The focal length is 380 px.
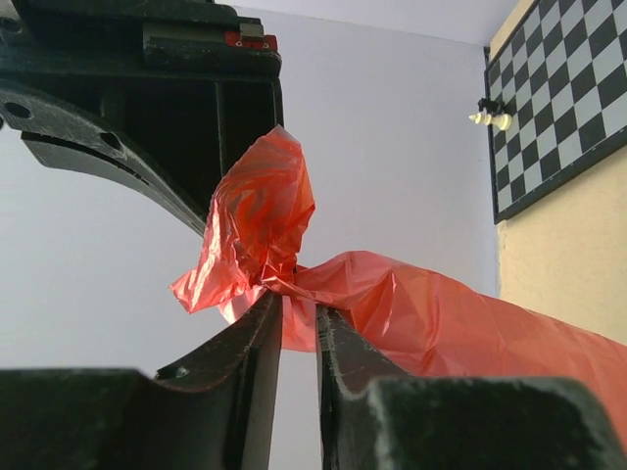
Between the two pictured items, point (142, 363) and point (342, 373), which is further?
point (142, 363)

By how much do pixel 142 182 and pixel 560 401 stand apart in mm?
159

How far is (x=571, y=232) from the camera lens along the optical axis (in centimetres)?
47.7

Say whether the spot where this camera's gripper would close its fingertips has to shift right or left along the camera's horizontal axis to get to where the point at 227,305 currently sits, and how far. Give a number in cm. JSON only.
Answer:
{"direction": "left", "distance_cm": 2.7}

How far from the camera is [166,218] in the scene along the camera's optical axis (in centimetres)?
63.0

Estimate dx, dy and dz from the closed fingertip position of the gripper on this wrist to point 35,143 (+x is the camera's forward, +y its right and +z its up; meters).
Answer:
(0.004, -0.107, 0.063)

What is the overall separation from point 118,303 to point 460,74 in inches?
30.56

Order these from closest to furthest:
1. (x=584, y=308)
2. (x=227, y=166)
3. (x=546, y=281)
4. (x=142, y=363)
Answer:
(x=227, y=166)
(x=584, y=308)
(x=546, y=281)
(x=142, y=363)

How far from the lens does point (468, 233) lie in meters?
0.689

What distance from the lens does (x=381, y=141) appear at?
2.385 feet

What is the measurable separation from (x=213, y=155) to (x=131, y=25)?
0.053 m

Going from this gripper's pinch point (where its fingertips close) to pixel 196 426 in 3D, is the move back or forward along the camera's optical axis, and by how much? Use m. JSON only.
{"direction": "back", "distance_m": 0.100}

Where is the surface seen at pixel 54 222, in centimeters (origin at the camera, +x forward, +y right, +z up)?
(61.0, -42.9, 2.5)

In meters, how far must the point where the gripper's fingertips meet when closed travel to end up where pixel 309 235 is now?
0.516

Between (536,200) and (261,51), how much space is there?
50.8 cm

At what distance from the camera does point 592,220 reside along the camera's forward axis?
1.465 ft

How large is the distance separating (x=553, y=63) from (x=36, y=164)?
813 millimetres

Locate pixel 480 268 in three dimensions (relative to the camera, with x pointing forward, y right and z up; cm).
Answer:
(67.3, 28.4, -5.4)

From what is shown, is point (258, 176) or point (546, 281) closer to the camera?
point (258, 176)

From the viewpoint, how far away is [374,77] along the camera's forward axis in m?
0.766

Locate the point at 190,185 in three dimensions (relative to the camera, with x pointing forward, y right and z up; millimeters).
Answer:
(146, -50, 20)

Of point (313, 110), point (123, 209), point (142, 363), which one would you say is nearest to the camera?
point (142, 363)

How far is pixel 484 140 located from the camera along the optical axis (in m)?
0.734

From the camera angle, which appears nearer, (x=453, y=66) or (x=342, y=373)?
(x=342, y=373)

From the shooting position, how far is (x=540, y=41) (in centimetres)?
55.7

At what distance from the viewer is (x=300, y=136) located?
2.341 ft

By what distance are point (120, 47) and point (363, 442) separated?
0.162 metres
